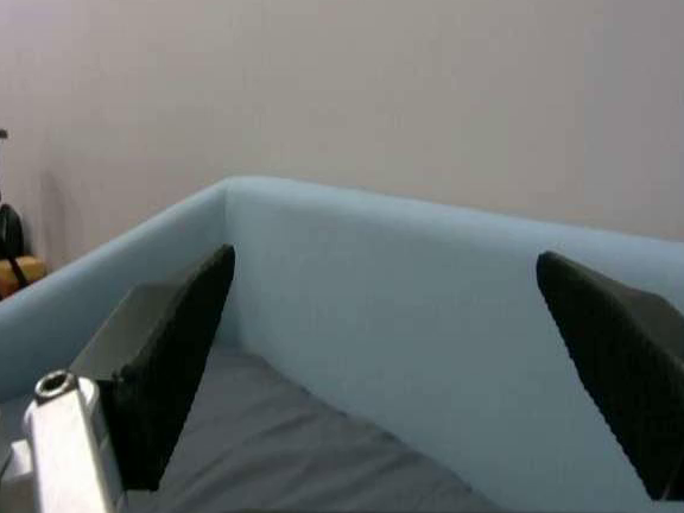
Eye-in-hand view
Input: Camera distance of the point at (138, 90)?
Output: 159.4 cm
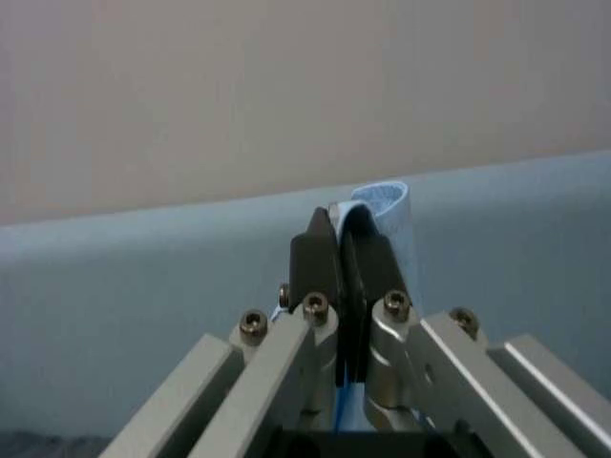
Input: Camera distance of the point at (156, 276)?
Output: 62.6 cm
